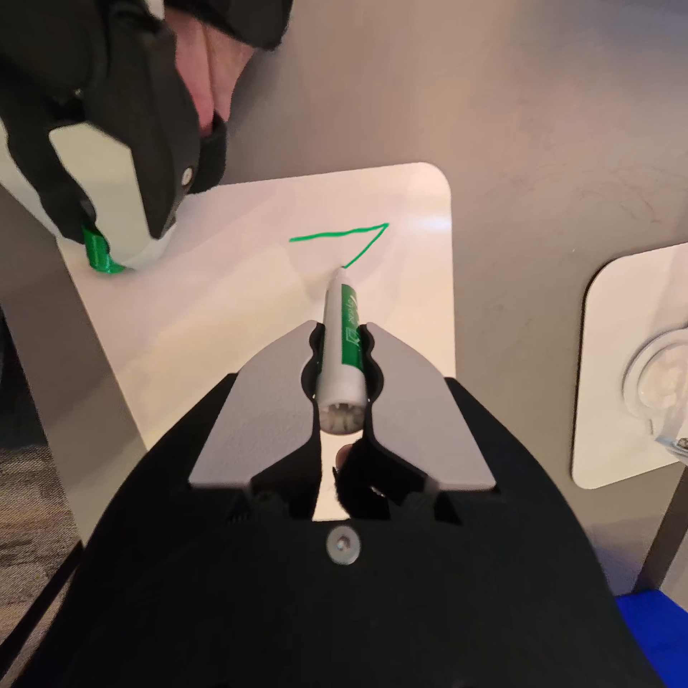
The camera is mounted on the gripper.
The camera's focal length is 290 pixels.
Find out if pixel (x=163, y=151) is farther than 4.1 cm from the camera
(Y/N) Y
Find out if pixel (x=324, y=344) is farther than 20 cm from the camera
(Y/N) N
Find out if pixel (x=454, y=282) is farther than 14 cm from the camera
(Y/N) Y
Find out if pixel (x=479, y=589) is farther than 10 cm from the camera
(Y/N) N
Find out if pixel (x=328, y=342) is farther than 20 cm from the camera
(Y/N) N
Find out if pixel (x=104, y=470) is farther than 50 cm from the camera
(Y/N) N
